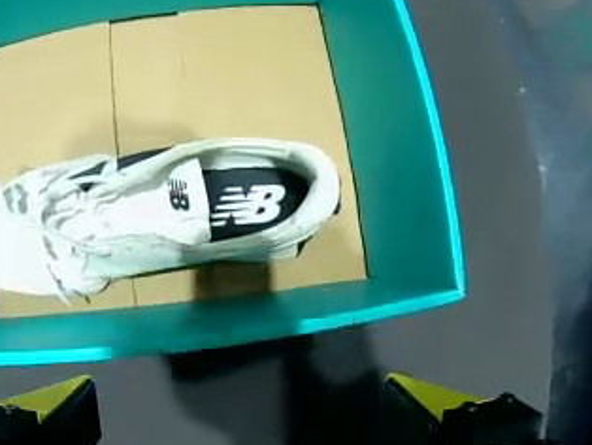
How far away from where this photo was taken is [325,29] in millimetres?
373

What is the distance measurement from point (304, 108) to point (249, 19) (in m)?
0.107

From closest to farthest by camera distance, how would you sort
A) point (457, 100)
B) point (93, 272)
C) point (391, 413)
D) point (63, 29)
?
point (391, 413) → point (93, 272) → point (63, 29) → point (457, 100)

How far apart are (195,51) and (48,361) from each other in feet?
0.964

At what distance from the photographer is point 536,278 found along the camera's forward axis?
0.436 meters

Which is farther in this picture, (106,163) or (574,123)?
(574,123)

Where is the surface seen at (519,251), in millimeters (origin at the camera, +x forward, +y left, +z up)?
(430, -272, -32)

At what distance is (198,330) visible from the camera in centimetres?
20.8

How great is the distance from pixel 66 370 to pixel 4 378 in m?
0.069

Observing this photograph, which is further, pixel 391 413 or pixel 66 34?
pixel 66 34

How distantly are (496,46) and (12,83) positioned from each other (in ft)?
1.889

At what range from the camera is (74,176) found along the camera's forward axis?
0.247m

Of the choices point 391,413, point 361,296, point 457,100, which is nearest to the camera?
point 391,413

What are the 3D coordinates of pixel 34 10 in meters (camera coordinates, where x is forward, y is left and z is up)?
(0.266, 0.226, 0.197)

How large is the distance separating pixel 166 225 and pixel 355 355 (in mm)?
226

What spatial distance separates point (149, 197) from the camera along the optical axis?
0.773 ft

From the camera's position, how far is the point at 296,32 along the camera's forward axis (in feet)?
1.218

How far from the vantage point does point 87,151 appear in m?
0.313

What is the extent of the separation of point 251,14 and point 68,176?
0.241 m

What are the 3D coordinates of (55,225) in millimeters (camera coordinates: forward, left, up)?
(231, 158, -1)

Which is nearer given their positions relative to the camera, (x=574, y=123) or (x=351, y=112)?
(x=351, y=112)

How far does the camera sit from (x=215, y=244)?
242 mm

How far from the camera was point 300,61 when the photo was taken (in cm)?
37.0
